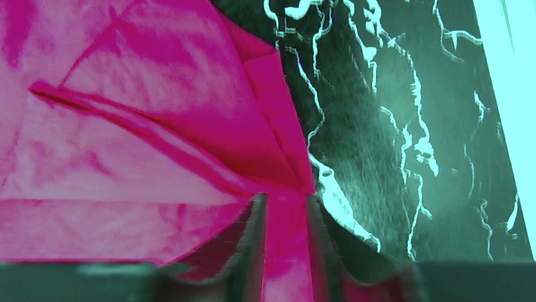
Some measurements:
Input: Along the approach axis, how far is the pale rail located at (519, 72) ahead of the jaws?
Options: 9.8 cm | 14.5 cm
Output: 9.8 cm
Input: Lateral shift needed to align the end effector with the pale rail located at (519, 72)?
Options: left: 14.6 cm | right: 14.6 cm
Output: right: 14.6 cm
